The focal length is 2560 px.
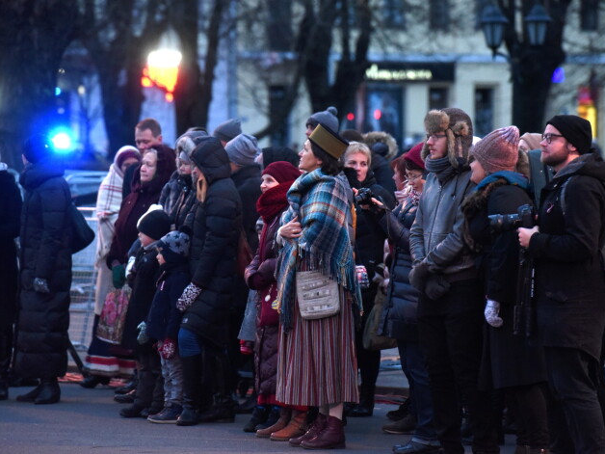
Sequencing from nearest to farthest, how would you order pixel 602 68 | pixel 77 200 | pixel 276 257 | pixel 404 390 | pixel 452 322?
pixel 452 322
pixel 276 257
pixel 404 390
pixel 77 200
pixel 602 68

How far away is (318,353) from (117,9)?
37.7 meters

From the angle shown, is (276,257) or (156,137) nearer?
(276,257)

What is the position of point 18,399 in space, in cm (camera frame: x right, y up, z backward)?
(-239, -145, -2155)

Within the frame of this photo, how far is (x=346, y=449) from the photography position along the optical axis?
1691cm

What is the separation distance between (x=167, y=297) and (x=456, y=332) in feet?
14.5

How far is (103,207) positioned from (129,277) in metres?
3.36

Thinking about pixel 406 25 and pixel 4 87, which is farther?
pixel 406 25

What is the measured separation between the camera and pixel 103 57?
6456cm

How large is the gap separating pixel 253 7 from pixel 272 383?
45129mm

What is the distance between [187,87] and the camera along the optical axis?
5625cm

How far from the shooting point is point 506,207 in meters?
14.6

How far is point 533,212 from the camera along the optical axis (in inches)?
556

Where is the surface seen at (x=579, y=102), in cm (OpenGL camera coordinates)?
(735, 330, -6788)

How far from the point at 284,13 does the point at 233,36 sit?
11515 millimetres

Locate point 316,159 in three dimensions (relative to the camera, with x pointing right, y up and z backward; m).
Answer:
(0.09, 0.45, -17.13)

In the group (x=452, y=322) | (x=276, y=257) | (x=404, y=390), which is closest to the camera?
(x=452, y=322)

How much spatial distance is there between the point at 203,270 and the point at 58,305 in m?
3.12

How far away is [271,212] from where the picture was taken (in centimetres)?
1817

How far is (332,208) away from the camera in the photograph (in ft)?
55.1

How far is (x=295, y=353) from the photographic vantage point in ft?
55.6

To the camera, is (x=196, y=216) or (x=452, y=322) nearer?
(x=452, y=322)

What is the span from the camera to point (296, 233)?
17000 mm
